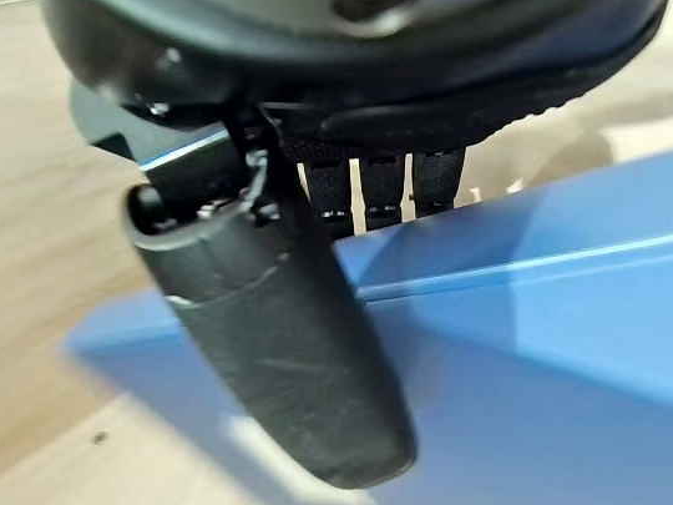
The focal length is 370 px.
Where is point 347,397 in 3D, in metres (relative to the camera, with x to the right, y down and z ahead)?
(0.002, 0.028, 0.074)

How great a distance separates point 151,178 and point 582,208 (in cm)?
8.7

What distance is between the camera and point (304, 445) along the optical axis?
0.254ft

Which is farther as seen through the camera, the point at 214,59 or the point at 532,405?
the point at 532,405

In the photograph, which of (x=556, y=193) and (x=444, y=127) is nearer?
(x=444, y=127)

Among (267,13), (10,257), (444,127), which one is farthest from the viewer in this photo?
(10,257)

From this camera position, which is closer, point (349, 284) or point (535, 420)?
point (349, 284)

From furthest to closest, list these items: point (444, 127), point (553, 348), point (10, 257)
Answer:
point (10, 257)
point (553, 348)
point (444, 127)

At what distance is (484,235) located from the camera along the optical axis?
3.44 inches

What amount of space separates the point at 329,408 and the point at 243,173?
0.05 metres

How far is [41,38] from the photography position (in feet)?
0.75

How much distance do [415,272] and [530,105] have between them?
3.9 cm

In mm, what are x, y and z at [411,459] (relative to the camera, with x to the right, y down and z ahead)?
(18, 49, 88)

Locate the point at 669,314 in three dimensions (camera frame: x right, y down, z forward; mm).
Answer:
(70, 13, 80)

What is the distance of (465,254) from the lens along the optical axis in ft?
0.28

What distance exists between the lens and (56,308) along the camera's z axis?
11.73 inches

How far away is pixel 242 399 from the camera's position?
0.231 feet

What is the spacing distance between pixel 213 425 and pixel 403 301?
0.10 meters

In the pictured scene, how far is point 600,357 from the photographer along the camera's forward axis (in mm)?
90

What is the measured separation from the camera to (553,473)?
0.407 ft

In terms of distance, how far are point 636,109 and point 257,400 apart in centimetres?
18.1

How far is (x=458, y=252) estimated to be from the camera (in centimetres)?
8.6
